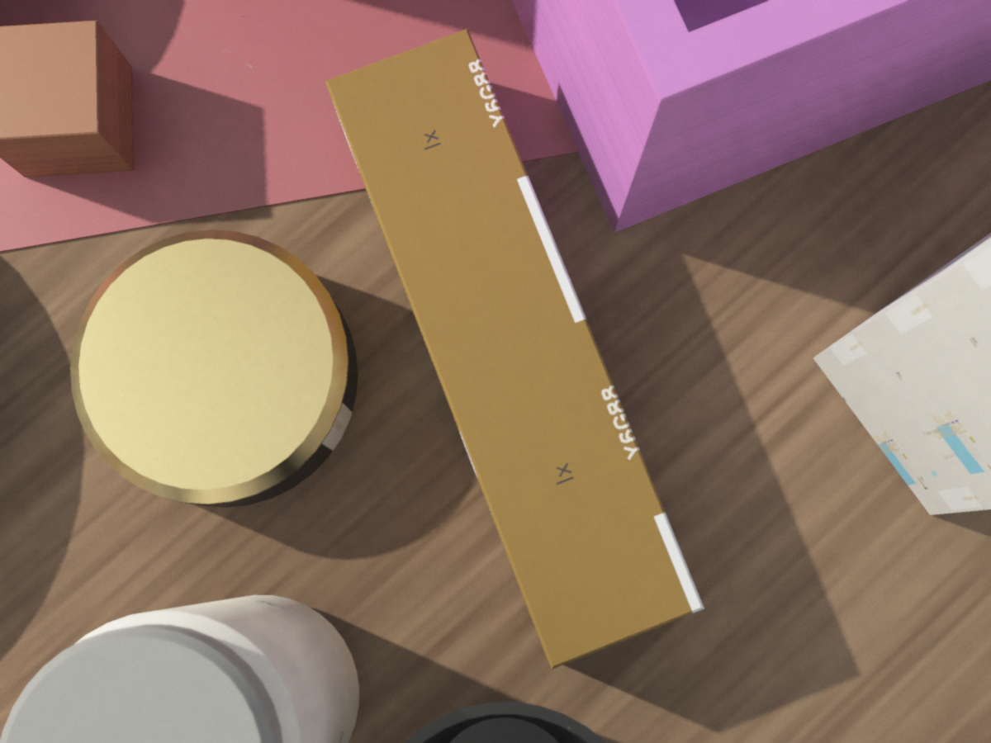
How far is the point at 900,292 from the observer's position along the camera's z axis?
0.402 metres

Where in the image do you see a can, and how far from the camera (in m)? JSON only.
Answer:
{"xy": [214, 370], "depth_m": 0.363}

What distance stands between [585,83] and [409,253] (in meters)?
0.073

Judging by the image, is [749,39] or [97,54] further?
[97,54]

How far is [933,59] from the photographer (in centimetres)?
35.5

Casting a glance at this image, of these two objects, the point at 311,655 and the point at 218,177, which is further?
the point at 218,177

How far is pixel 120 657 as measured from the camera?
0.819ft

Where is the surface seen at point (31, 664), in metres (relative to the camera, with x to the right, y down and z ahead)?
(-0.148, 0.094, 0.384)

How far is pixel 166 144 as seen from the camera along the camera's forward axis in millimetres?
409

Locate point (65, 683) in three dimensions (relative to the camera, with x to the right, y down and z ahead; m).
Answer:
(-0.089, 0.065, 0.249)

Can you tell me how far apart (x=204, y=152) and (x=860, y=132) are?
22.4 centimetres

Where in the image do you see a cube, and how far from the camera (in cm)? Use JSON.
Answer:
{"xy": [64, 100], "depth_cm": 37.3}

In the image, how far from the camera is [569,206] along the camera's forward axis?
407 mm

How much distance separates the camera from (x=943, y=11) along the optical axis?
31.1 cm

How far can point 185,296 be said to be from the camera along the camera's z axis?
0.366m

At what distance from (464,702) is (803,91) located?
0.212 metres

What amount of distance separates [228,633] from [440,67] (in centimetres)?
19.0

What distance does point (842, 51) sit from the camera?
30.9cm
